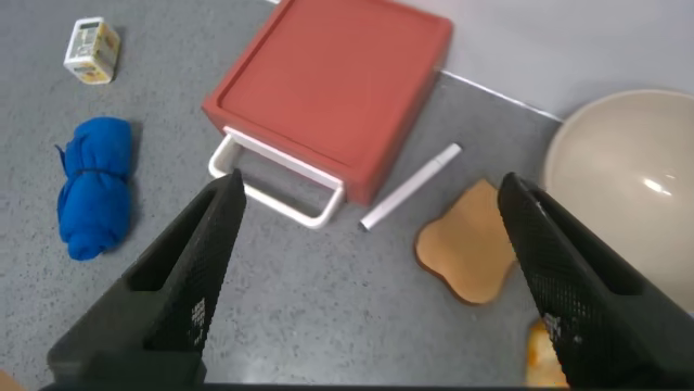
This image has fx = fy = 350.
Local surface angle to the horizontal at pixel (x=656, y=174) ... 45°
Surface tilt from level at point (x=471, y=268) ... 1°
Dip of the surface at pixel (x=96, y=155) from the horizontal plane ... 25°
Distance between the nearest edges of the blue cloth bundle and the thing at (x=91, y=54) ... 89 millimetres
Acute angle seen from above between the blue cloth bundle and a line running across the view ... 82°
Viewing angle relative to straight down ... 20°
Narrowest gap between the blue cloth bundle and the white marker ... 264 millimetres
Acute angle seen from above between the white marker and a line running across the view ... 40°
